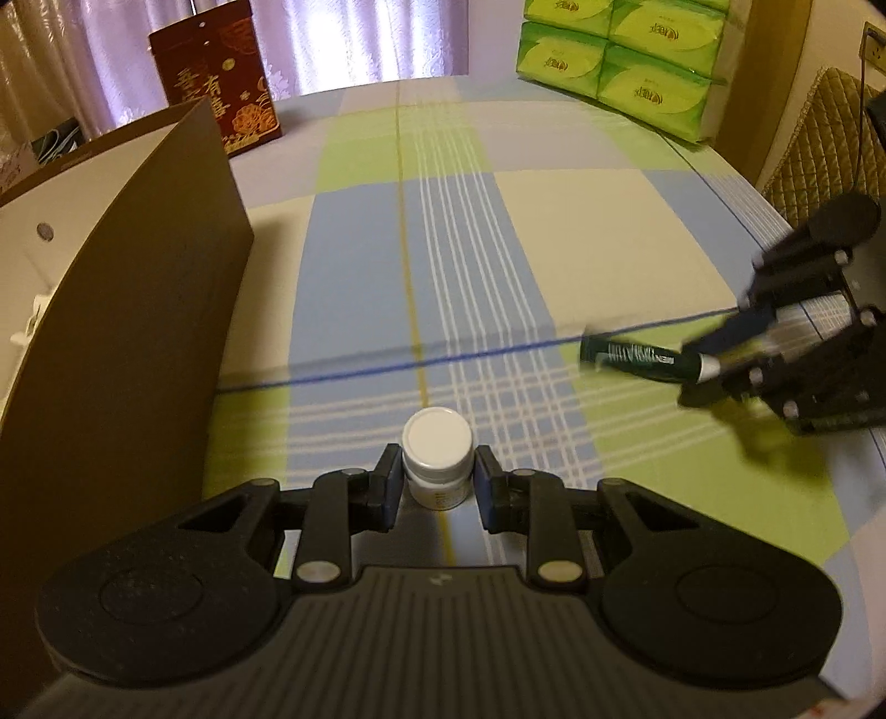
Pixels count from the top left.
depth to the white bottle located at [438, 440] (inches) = 4.9
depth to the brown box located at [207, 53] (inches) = 10.0
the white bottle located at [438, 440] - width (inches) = 0.8
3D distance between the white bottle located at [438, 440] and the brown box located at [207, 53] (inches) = 15.2
